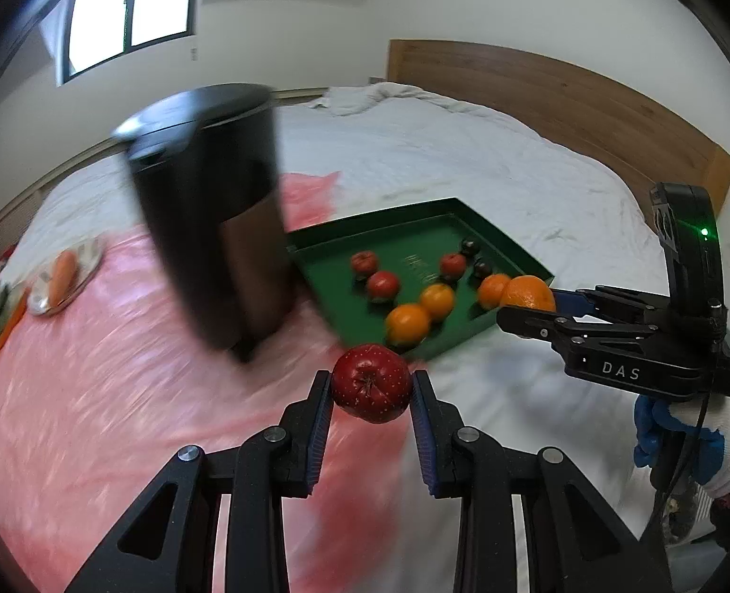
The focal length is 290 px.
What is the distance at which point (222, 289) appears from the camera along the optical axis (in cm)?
21.0

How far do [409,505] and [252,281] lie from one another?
210 mm

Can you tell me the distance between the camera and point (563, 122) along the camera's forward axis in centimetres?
75.7

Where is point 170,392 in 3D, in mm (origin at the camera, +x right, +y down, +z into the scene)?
(-178, 86, 212)

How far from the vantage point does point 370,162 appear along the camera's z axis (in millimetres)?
616

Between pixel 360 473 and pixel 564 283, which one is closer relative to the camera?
pixel 360 473

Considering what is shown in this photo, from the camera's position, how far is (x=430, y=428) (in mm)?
79

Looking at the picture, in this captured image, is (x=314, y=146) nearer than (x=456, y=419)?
No

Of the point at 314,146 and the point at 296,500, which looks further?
the point at 314,146

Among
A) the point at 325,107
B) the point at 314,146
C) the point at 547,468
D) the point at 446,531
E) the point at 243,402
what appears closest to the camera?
the point at 547,468

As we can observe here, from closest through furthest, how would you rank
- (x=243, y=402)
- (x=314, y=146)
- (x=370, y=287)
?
(x=243, y=402) → (x=370, y=287) → (x=314, y=146)

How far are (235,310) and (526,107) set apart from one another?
49.79 inches

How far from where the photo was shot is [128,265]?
323 mm

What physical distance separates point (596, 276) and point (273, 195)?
0.486m

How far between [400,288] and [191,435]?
0.266 meters

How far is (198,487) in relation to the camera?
5.0 centimetres

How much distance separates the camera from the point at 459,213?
0.464 m

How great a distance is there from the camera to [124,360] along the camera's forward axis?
22.5 centimetres

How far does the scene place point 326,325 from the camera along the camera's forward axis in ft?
0.927

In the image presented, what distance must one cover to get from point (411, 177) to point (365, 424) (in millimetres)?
504

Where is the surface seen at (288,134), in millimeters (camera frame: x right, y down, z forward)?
(-242, -512, 790)

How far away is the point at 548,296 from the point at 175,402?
313 mm

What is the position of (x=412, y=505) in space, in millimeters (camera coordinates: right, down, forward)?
(31, 140, 157)
